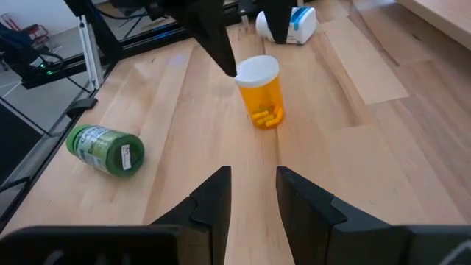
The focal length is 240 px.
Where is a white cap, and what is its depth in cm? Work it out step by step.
Location: (259, 68)
Edges: (235, 78), (278, 64)
Apparent span = √((278 − 235)² + (78 − 64)²) = 45 px
Physical span ≈ 4.2 cm
Distance from the camera = focal length × physical span ÷ apparent span = 240 × 4.2 ÷ 45 = 22.4 cm
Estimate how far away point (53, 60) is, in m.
0.601
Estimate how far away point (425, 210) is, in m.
0.164
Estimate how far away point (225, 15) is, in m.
0.482
